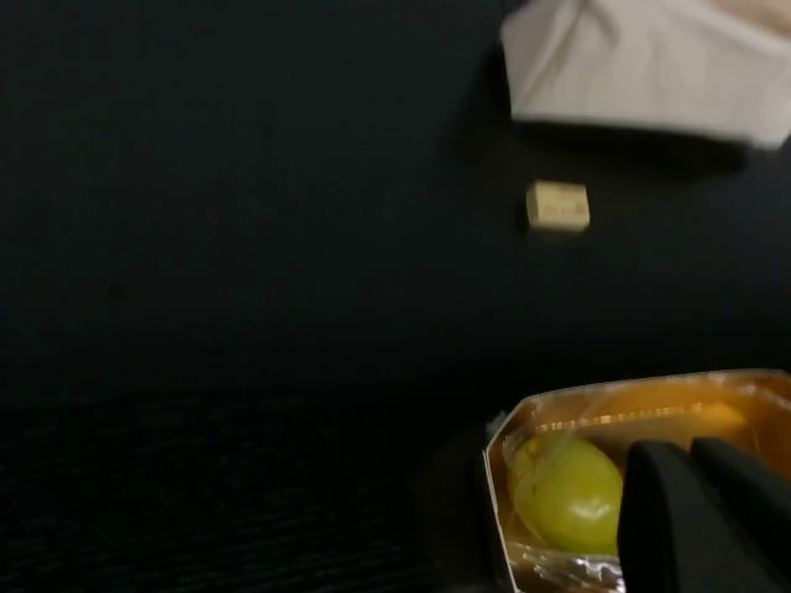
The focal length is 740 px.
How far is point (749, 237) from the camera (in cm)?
48.3
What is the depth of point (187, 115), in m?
0.383
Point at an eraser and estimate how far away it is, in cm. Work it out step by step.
Position in the image: (556, 204)
Edge pixels: (527, 203), (589, 209)
Apparent size = √((589 − 527)² + (209 − 203)²) = 62 px
True size ≈ 3.8 cm
Depth = focal length × true size / apparent size = 740 × 3.8 / 62 = 45.4 cm
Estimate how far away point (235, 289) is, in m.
0.355
